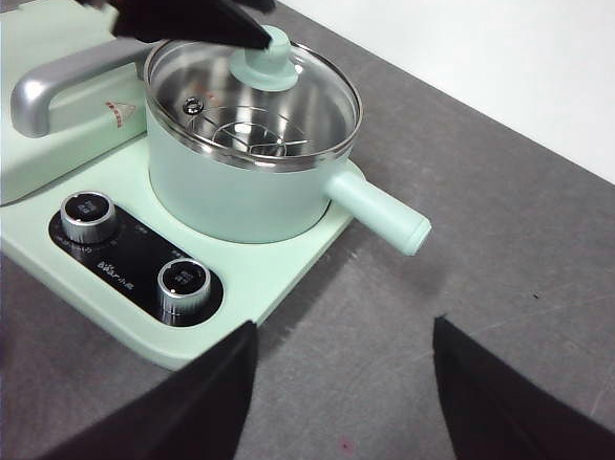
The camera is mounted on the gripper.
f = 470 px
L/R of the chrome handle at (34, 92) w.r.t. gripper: Left
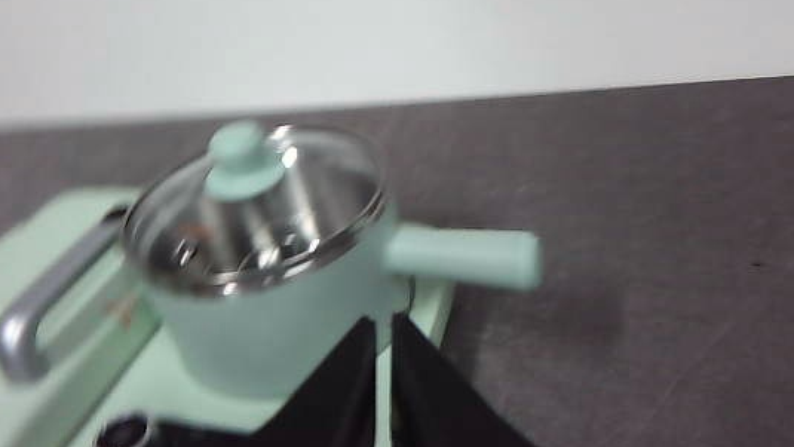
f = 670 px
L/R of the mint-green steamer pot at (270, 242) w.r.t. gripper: Left
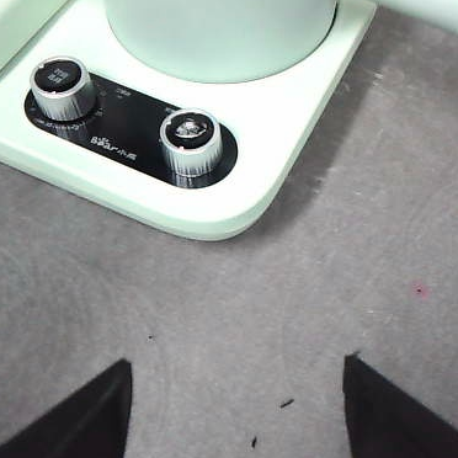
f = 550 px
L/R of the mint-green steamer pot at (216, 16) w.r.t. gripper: Left
